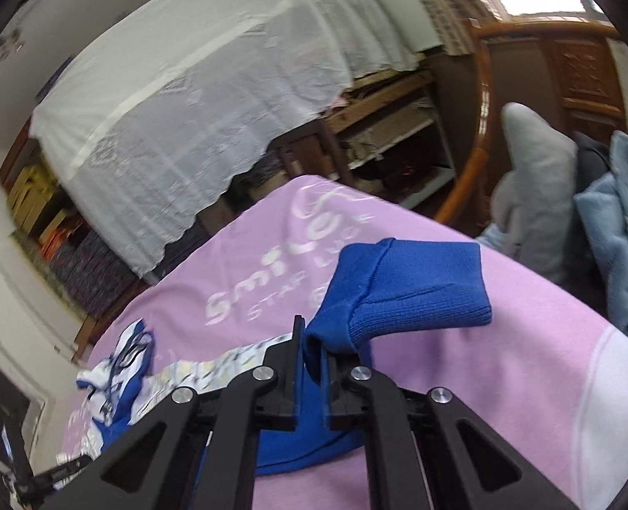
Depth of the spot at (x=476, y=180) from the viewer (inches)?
~16.5 in

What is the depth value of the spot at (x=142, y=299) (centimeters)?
~54.3 cm

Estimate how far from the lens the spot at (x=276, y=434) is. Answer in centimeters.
~12.3 cm

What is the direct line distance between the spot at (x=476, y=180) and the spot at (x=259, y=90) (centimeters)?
~94.0 cm

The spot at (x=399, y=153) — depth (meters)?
~1.281 m

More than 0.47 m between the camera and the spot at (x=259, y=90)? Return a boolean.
True

